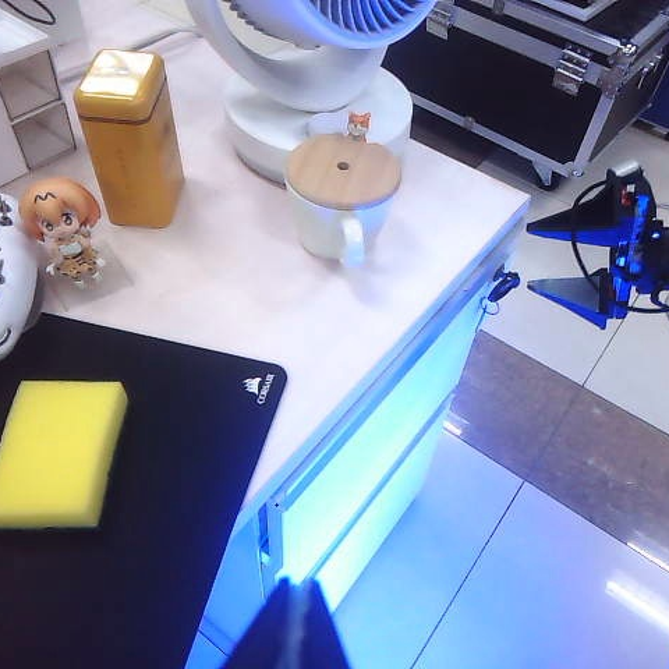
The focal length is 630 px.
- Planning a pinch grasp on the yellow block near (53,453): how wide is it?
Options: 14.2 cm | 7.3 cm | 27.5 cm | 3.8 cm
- 7.3 cm
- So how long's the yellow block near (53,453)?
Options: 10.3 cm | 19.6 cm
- 10.3 cm
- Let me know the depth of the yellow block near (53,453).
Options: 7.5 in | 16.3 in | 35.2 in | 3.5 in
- 16.3 in
